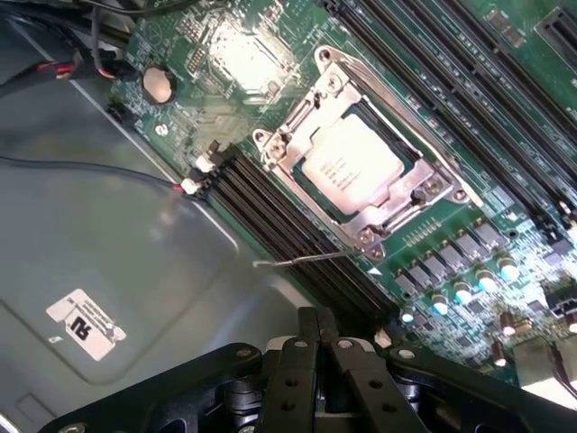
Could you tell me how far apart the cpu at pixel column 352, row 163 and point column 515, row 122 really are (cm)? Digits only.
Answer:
7.3
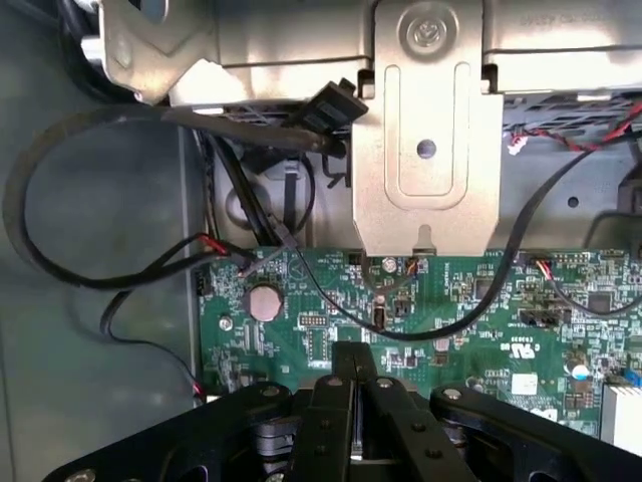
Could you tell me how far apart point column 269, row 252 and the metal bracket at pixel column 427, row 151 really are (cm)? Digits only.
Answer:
12.1
